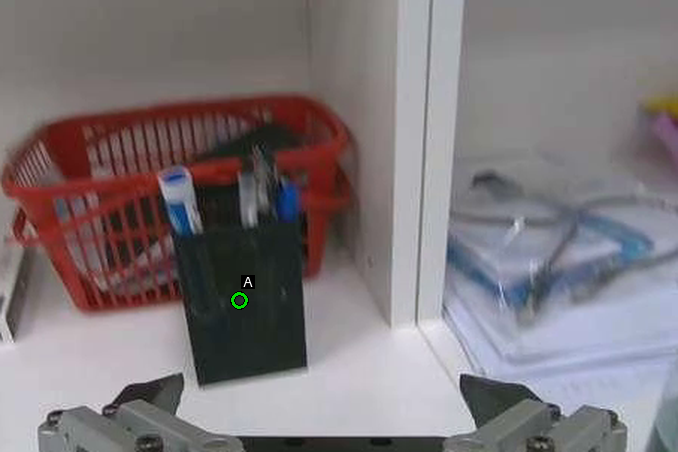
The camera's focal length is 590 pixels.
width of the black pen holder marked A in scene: 6.9 cm
